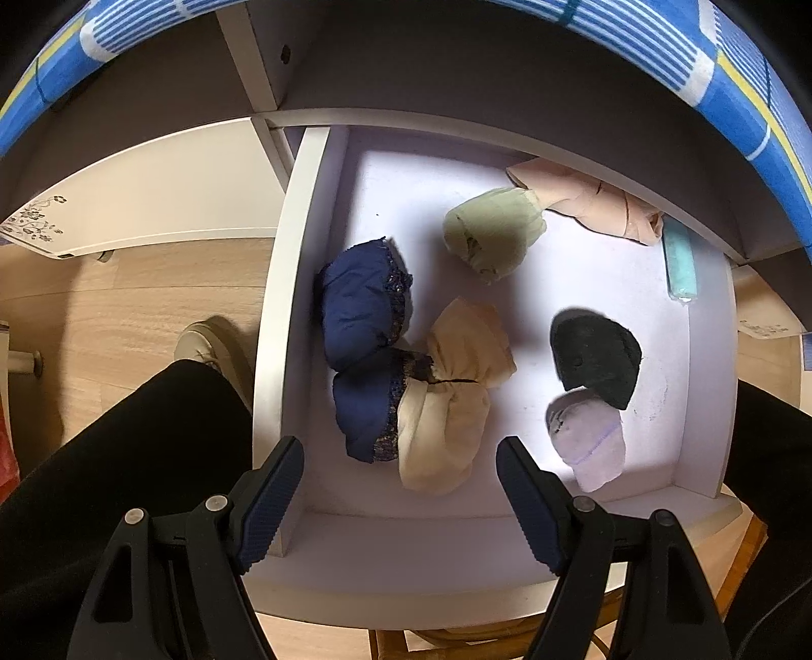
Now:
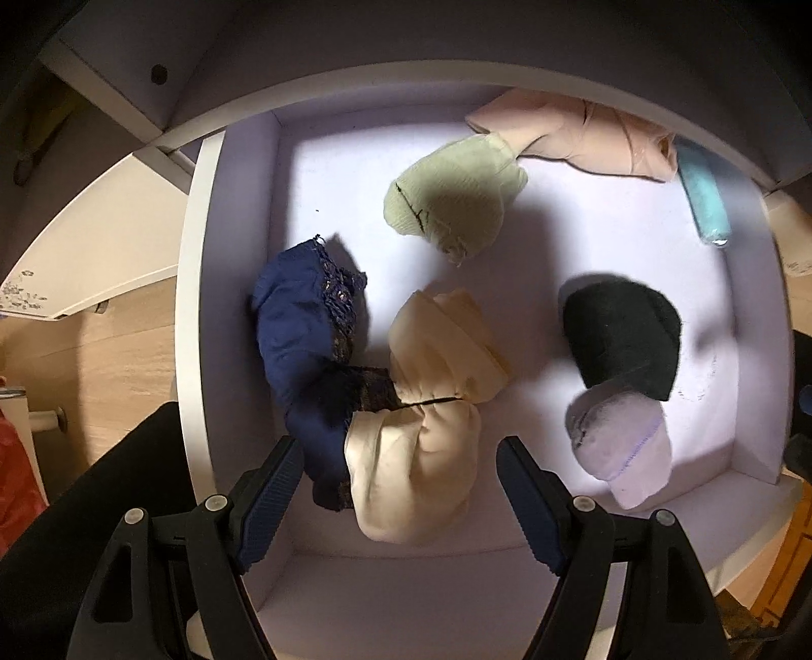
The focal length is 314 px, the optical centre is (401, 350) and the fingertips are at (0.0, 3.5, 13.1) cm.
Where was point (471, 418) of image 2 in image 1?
[484, 397]
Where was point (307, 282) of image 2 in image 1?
[377, 272]
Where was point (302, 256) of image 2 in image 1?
[375, 251]
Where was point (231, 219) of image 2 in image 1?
[315, 205]
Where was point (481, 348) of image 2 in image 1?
[502, 348]
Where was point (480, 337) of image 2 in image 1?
[502, 340]
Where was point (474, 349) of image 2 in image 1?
[497, 348]
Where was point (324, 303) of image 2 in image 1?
[387, 292]
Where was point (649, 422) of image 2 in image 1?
[610, 423]
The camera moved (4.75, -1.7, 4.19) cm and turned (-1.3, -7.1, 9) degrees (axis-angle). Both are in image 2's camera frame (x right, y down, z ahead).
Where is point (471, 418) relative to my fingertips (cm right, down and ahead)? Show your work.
Match in image 1: (484, 397)
Lens distortion: small
Corrected for the turn = (484, 397) rotated by (1.3, 7.1, -9) degrees = (533, 374)
Disparity in x = 533 - 471 = 62 px
Pixels from centre = 533 - 401 = 132 px
Depth = (focal length * move right - pixels from centre * move ahead) / disparity = (314 * 4.75 - 132 * 4.19) / 62 = (1491.5 - 553.08) / 62 = 938.42 / 62 = 15.1 cm
Right of the camera = (x - centre x) * depth / focal length = (471 - 401) * 15.1 / 314 = 3.4 cm
Down from the camera = (y - centre y) * depth / focal length = (418 - 350) * 15.1 / 314 = 3.3 cm
Offset = (right, down, depth) - fingertips = (3.4, 3.3, 15.1) - (0.0, 3.5, 13.1) = (3.4, -0.2, 2.0) cm
Would closing now pinch that exact spot? no
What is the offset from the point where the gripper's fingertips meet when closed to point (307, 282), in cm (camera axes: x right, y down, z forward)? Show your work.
Match in image 1: (377, 272)
Lens distortion: small
Corrected for the turn = (377, 272) rotated by (1.3, 7.1, -9) degrees = (403, 266)
Disparity in x = 403 - 307 = 96 px
Pixels from centre = 403 - 401 = 2 px
Depth = (focal length * move right - pixels from centre * move ahead) / disparity = (314 * 4.75 - 2 * 4.19) / 96 = (1491.5 - 8.38) / 96 = 1483.12 / 96 = 15.4 cm
Right of the camera ≈ -4.9 cm
Down from the camera ≈ -3.5 cm
Offset = (right, down, depth) - fingertips = (-4.9, -3.5, 15.4) - (0.0, 3.5, 13.1) = (-4.9, -7.0, 2.3) cm
Would closing now pinch that exact spot? no
